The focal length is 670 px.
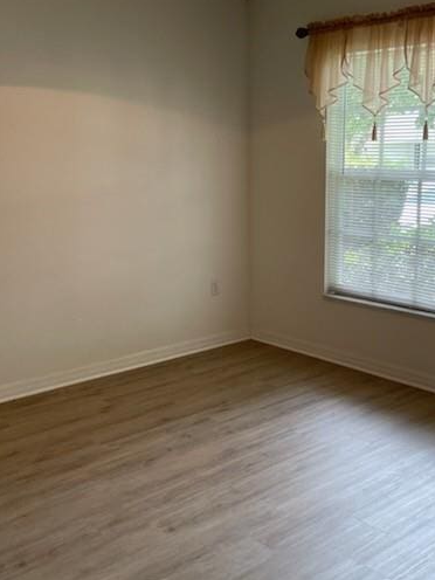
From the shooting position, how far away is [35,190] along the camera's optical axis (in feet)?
13.2

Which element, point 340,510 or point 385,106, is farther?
point 385,106

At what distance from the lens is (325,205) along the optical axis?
15.0 ft

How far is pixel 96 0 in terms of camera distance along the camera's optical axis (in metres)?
4.08

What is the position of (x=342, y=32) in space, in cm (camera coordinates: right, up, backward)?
(79, 164, -415)

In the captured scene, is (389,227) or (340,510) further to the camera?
(389,227)

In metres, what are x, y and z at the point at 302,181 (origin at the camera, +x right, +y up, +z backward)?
(0.60, 0.76, -4.66)

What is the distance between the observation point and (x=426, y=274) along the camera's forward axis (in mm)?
4042

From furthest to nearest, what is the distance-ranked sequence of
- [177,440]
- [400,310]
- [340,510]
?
[400,310] → [177,440] → [340,510]

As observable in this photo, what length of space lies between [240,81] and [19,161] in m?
1.83

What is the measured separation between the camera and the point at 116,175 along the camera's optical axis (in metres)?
4.36

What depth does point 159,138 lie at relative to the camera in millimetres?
4533

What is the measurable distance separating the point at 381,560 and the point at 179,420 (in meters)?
1.56

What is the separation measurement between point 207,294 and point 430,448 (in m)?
2.19

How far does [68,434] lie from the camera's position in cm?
358

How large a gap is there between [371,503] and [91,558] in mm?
1150

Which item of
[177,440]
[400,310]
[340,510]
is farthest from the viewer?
[400,310]

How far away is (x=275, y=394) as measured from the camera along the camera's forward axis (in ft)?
13.4

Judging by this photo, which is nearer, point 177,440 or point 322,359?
point 177,440

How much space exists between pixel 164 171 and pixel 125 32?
3.03ft

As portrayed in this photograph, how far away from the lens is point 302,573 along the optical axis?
2.35 m

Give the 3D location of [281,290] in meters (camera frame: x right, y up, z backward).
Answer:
(0.48, 0.00, -5.01)

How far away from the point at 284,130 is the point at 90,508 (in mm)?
2974
